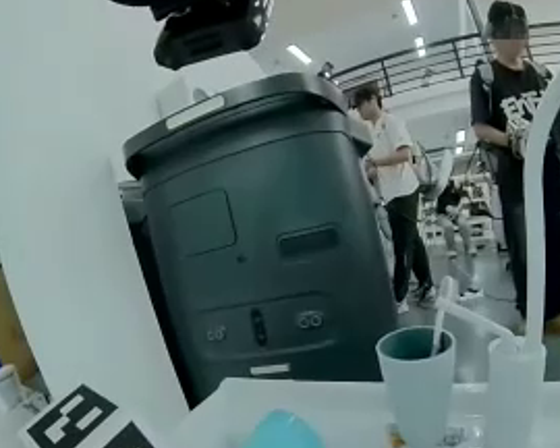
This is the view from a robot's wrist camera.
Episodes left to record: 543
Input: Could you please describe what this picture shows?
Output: A tilted view of an indoor space shows a white surface with a cup and a white curved pipe in front, a large dark plastic bin behind it, and people in the background.
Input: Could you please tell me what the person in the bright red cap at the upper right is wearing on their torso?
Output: The cap is actually black, not red, and the person is wearing a black T-shirt with white lettering.
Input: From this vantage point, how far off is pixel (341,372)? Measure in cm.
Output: I'd estimate 60.4 centimeters.
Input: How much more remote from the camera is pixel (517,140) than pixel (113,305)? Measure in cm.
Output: The gap is 62.0 centimeters.
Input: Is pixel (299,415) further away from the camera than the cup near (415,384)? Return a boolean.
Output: true
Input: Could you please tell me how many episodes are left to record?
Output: There are 543 episodes left to record.
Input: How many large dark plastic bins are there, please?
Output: Just one.
